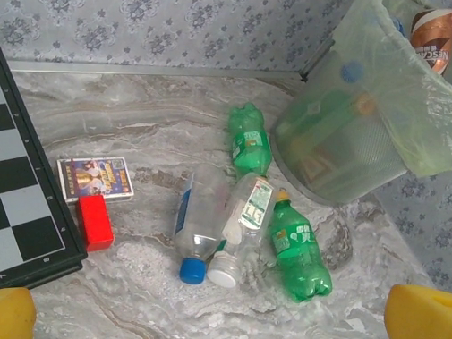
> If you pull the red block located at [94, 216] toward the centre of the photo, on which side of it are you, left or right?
right
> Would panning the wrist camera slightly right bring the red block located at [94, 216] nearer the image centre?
no
